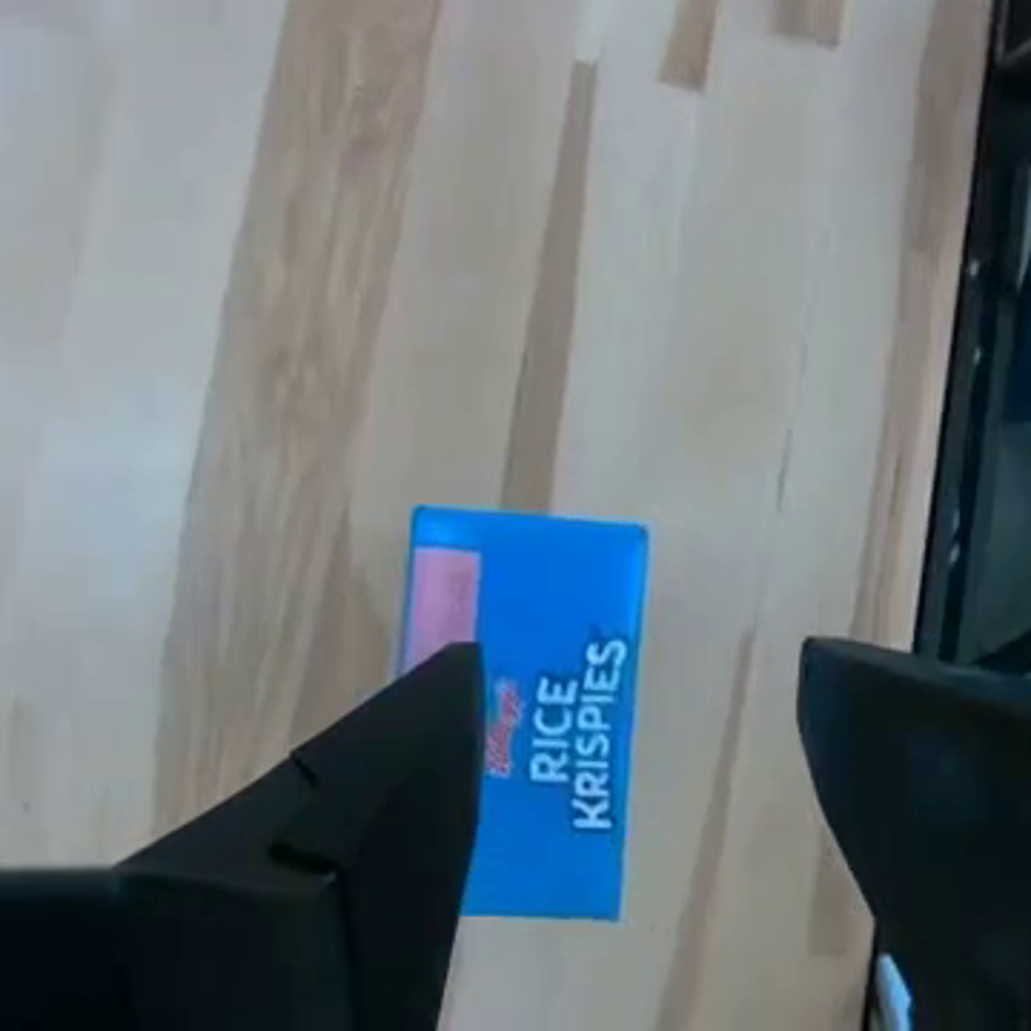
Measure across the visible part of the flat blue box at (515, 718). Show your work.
Actual span ≈ 6.8 cm
Opposite edges: (499, 914), (532, 515)
Span in pixels = √((532 − 499)² + (914 − 515)²) = 400 px
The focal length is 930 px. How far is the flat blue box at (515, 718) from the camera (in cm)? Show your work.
Depth = focal length × actual span ÷ span in pixels = 930 × 6.8 ÷ 400 = 15.8 cm
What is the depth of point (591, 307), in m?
0.291
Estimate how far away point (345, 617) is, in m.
0.274
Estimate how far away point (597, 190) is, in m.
0.292
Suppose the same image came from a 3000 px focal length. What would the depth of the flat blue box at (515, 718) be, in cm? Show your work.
Depth = focal length × actual span ÷ span in pixels = 3000 × 6.8 ÷ 400 = 51.0 cm
